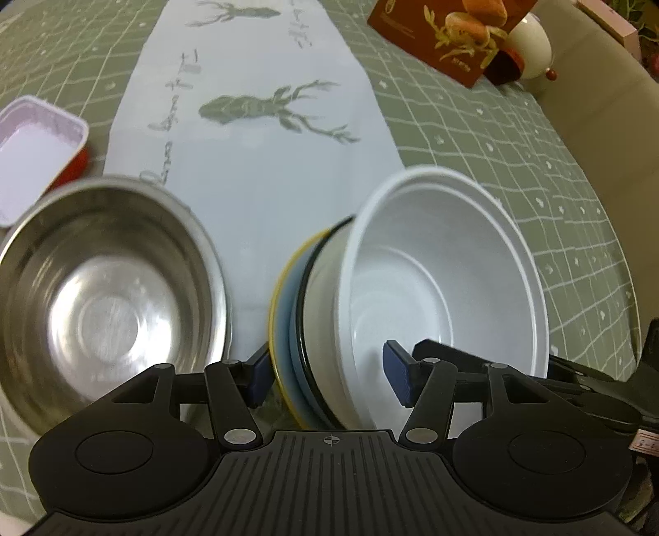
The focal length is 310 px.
Depth reading at pixel <71, 318>? In metres, please. Reply in plain English. Its depth is about 0.159 metres.
Pixel <185, 279> from pixel <71, 318>, distance? In metres, please. Reply in plain English. About 0.098 metres apart.
Which one's nearer, pixel <339, 123> or pixel <522, 47>? Reply in plain English. Pretty sure it's pixel <339, 123>.
How far off is pixel <377, 323> from pixel <415, 264>? In metres, please. Reply in plain English. 0.042 metres
Camera-to-pixel <377, 323> range? In metres, please. Reply in plain English. I'd estimate 0.169 metres.
